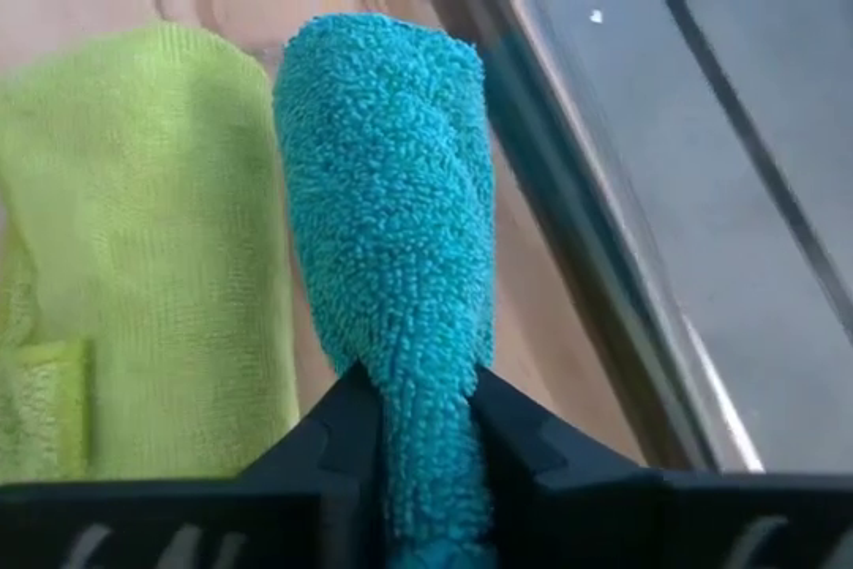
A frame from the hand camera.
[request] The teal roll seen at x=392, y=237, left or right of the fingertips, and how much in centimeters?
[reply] left 0.5
